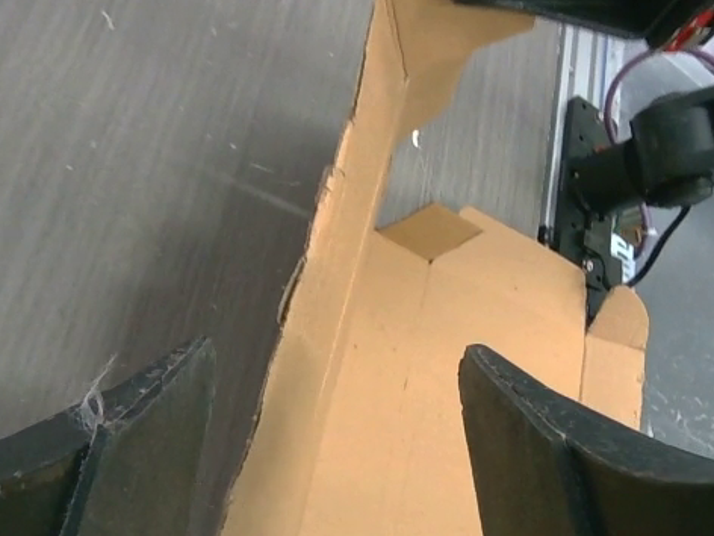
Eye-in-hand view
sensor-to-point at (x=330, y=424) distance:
396 mm
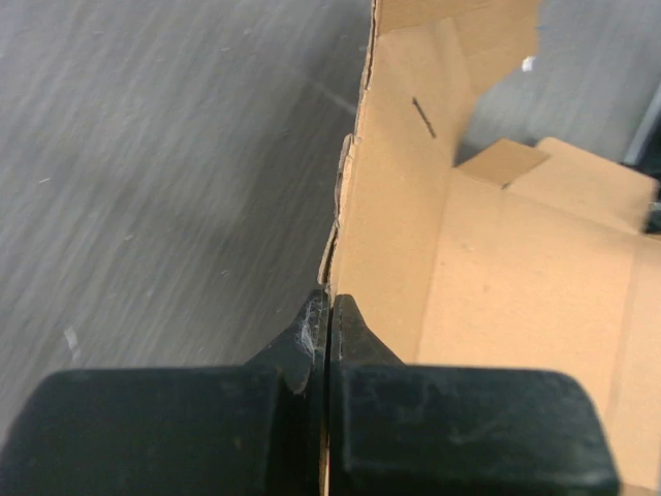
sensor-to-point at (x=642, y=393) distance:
404 mm
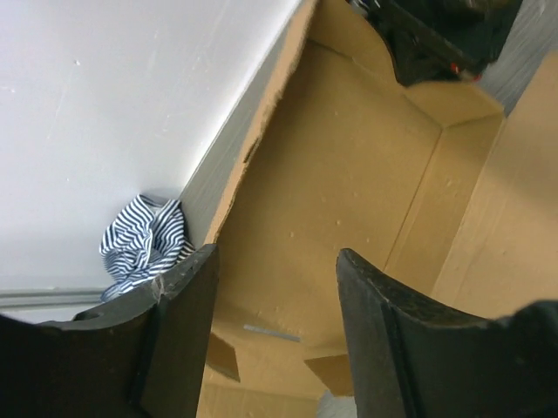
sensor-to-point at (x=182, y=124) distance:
590 mm
